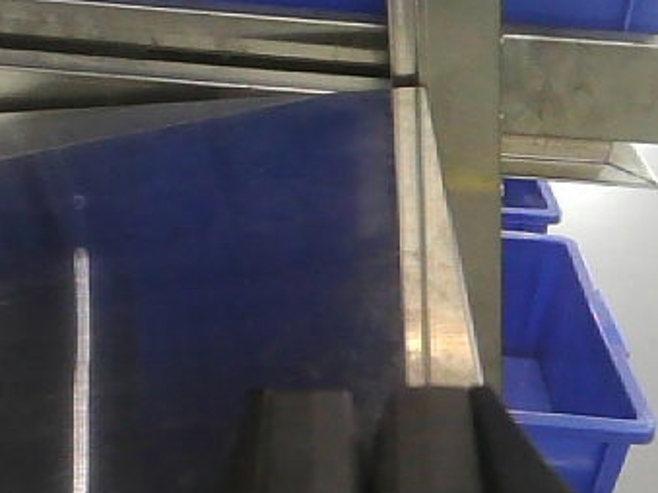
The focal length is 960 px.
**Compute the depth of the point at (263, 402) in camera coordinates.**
0.110 meters

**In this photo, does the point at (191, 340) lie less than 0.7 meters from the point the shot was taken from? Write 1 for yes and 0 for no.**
1

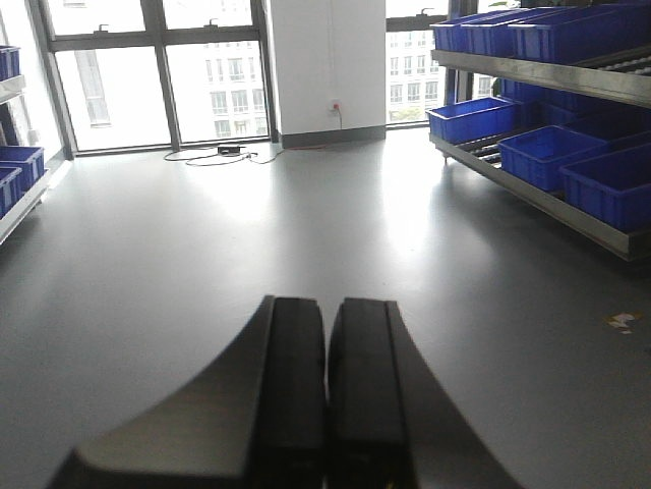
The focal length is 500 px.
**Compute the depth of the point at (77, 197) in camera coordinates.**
3.166 meters

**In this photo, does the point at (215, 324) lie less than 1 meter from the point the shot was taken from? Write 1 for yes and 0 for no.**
0

